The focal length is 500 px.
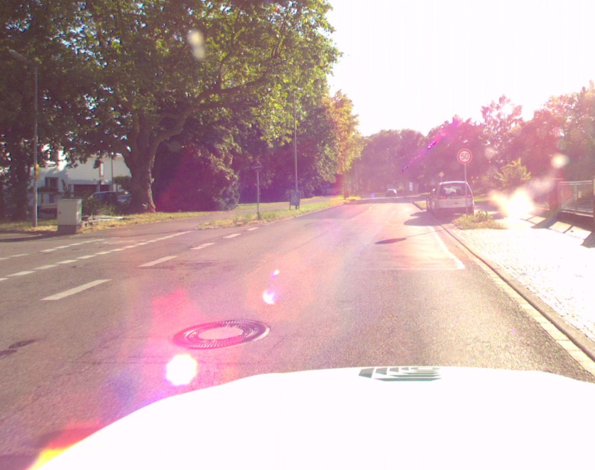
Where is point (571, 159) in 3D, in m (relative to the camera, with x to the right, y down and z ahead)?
(27.47, -7.27, 45.41)

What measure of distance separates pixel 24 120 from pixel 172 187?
15.7 m

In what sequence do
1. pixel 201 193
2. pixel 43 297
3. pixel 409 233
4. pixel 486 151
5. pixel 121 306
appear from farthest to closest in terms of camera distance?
pixel 486 151 > pixel 201 193 > pixel 409 233 > pixel 43 297 > pixel 121 306

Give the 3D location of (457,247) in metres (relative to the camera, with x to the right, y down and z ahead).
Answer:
(3.90, 0.31, 11.64)

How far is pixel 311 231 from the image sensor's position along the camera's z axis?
56.3ft

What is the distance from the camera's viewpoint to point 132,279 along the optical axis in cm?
894

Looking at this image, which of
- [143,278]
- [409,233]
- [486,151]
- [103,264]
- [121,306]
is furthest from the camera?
[486,151]

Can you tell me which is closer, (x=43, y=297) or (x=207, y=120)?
(x=43, y=297)

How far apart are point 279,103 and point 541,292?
1052 inches

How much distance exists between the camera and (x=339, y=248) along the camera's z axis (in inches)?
480

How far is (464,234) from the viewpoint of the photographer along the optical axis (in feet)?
47.4

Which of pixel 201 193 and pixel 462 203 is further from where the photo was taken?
pixel 201 193

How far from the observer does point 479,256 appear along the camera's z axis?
9961mm

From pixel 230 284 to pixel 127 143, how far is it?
26.2 meters

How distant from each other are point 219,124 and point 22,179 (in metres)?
13.2

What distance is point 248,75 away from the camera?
91.1 ft

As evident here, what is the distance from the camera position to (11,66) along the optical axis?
21968mm

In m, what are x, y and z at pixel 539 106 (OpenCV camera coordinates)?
(26.35, -13.63, 49.33)

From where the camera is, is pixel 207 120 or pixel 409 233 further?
pixel 207 120

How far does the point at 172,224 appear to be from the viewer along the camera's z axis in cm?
2413

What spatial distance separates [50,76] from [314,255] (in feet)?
56.8

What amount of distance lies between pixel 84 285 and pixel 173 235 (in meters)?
9.05

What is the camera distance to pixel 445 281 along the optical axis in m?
7.53
